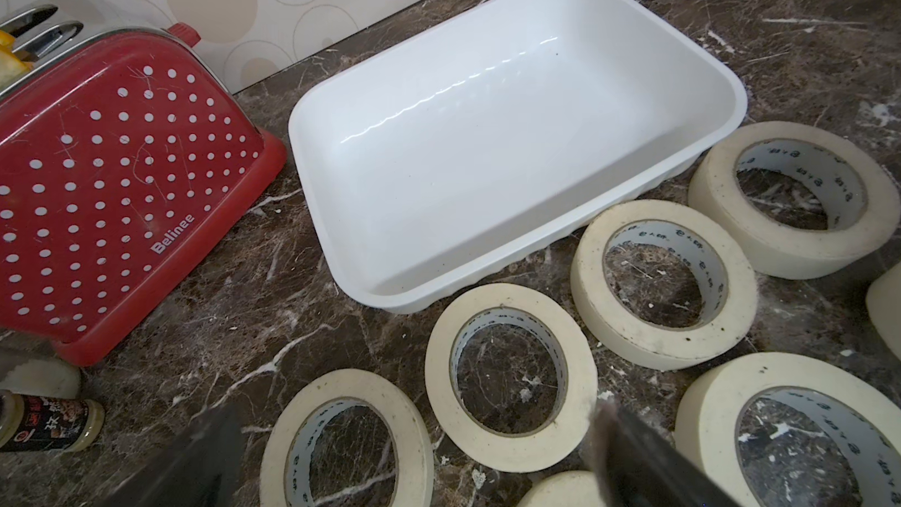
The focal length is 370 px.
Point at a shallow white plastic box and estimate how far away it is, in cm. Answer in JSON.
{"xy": [514, 121], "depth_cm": 40.0}
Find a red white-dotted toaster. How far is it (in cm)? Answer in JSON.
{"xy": [75, 195], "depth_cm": 28.0}
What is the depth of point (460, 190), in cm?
37.4
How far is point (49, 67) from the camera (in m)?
0.258
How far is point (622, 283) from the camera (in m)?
0.306
